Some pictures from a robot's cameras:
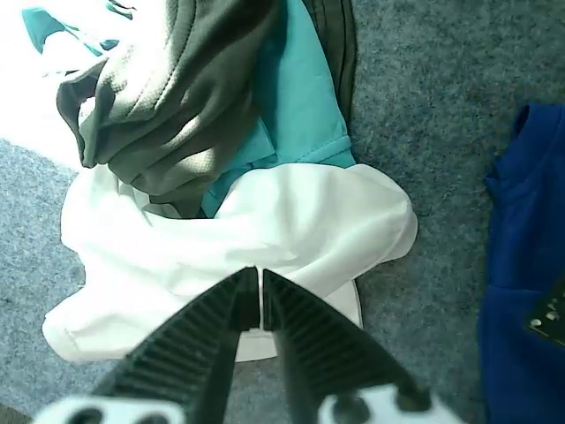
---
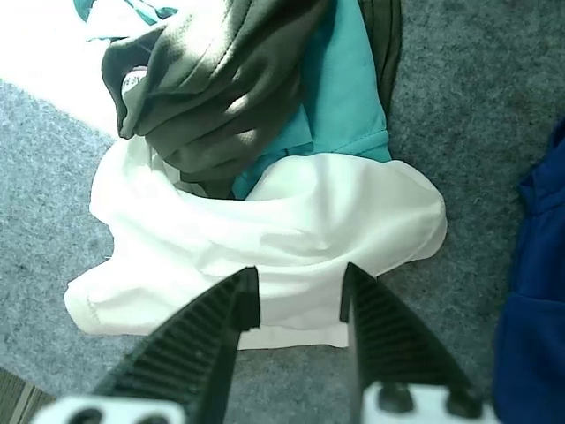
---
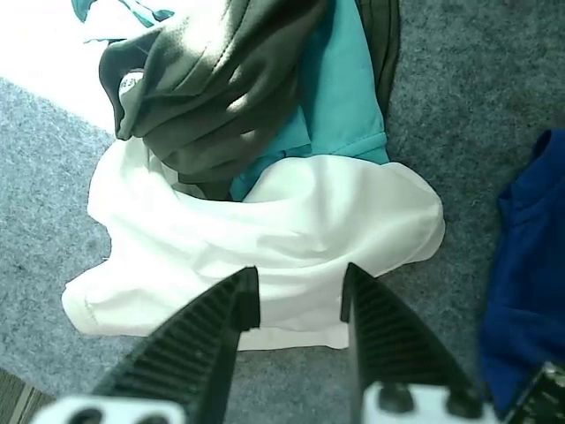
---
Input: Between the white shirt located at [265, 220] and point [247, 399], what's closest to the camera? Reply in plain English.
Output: The nearer to the camera, of the white shirt located at [265, 220] and point [247, 399], is the white shirt located at [265, 220].
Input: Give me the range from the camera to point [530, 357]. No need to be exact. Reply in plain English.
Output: Looking through the camera, point [530, 357] is about 236 millimetres away.
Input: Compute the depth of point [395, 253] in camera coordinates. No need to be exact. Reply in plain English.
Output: The camera sees point [395, 253] at a depth of 220 millimetres.
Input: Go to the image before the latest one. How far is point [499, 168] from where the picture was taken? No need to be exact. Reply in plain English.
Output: Relative to the camera, point [499, 168] sits at a depth of 252 millimetres.
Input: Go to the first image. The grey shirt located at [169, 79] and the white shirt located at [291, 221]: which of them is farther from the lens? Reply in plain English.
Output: Between the grey shirt located at [169, 79] and the white shirt located at [291, 221], the greater distance from the camera belongs to the white shirt.
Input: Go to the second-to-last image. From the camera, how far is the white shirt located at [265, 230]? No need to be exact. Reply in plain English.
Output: Seen from the camera, the white shirt located at [265, 230] lies at a depth of 191 millimetres.
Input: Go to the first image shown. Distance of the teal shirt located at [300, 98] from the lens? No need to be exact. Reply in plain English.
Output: The distance from the camera to the teal shirt located at [300, 98] comes out to 231 millimetres.
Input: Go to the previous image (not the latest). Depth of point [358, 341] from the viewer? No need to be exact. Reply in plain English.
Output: The depth of point [358, 341] is 95 millimetres.
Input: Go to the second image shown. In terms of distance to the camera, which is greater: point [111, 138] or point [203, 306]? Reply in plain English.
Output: Seen from the camera, of point [111, 138] and point [203, 306] the further one is point [111, 138].
